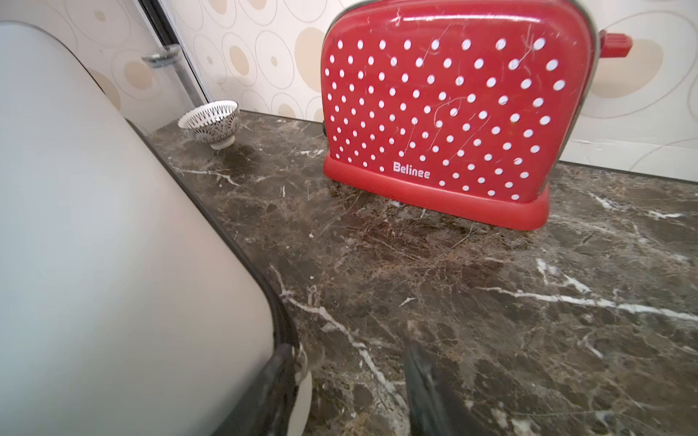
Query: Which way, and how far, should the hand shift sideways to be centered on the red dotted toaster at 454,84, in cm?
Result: 8.9 centimeters right.
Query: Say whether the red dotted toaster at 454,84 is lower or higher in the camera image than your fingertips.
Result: Higher.
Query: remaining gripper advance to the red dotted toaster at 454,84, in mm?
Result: 172 millimeters.
